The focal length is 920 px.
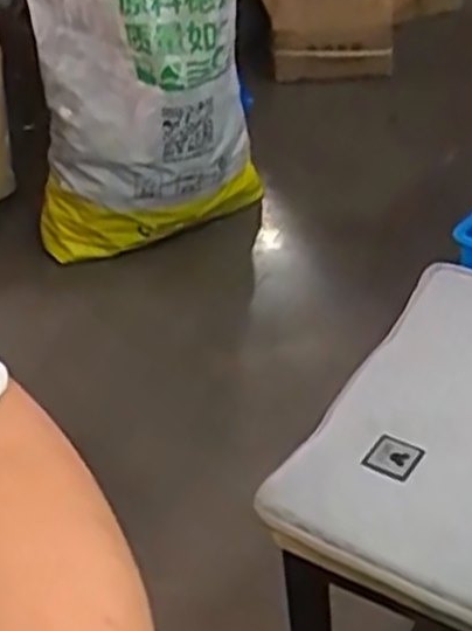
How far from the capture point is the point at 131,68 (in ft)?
5.234

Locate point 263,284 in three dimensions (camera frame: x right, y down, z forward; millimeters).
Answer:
(67, -75, 2224)

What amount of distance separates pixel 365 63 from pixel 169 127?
3.434 feet

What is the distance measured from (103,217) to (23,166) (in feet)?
1.618

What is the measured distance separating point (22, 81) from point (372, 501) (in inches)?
67.38

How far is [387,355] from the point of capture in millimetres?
777

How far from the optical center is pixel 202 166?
1.715m

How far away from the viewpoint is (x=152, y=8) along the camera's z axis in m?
1.528

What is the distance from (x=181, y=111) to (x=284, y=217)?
2.314 feet

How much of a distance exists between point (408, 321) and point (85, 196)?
1166 mm

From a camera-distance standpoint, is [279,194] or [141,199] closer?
[141,199]

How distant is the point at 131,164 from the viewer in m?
1.691

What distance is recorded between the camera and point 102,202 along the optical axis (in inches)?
72.87

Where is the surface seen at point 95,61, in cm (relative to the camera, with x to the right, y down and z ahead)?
(-25.3, -45.7, 164.5)

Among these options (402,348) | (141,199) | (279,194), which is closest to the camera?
(402,348)

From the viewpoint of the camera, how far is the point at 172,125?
1619 mm

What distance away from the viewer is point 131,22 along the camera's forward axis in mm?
1551

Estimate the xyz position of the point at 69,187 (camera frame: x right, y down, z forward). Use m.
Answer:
(-0.333, -0.257, 1.851)

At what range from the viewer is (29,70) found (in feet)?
6.977

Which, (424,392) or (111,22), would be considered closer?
(424,392)

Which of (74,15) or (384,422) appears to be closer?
(384,422)

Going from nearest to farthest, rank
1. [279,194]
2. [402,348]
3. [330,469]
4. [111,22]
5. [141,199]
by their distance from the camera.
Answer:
[330,469] < [402,348] < [111,22] < [141,199] < [279,194]

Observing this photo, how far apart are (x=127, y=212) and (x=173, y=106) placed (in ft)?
1.056
